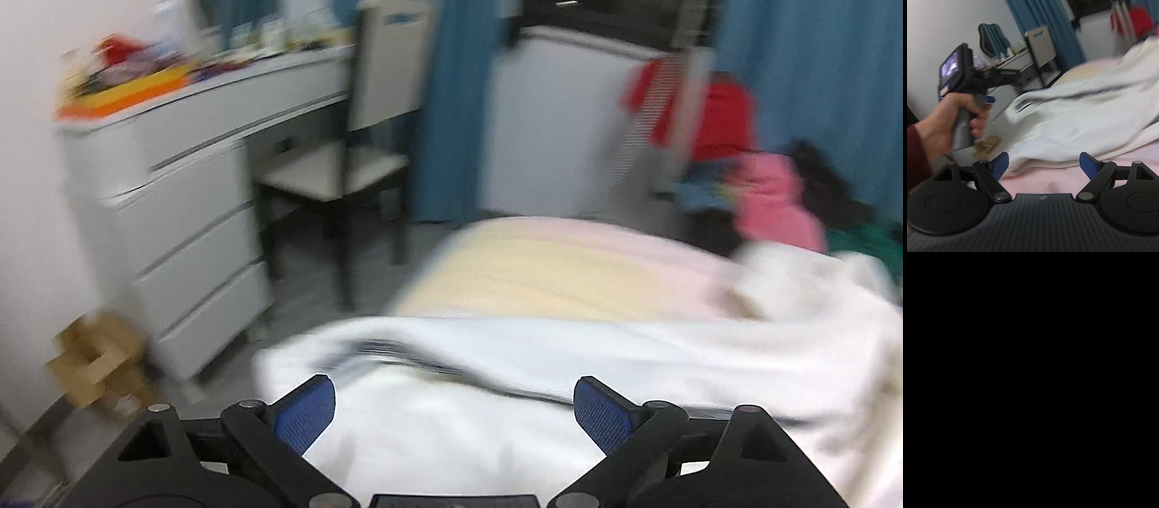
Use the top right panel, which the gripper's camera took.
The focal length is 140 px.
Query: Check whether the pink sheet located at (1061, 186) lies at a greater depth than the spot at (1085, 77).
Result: No.
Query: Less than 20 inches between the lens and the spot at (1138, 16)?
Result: No.
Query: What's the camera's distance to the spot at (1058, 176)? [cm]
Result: 27.0 centimetres.
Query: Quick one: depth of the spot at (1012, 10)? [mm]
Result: 1611 millimetres.
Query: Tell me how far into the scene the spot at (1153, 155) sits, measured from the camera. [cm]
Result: 18.8 centimetres.
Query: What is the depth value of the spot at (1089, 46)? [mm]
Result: 1521 millimetres.
